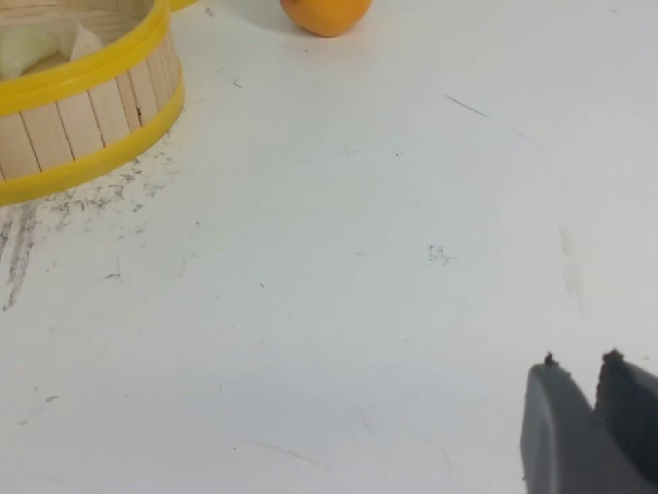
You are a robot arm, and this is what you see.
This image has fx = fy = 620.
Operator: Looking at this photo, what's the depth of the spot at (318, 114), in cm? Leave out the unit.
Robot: 41.9
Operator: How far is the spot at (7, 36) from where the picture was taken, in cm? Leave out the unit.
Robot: 39.9
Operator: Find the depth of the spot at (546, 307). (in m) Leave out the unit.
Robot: 0.287
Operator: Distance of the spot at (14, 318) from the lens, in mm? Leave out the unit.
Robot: 288
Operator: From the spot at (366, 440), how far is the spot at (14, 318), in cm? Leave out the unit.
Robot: 17.1
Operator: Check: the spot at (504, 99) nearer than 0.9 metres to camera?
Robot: Yes.
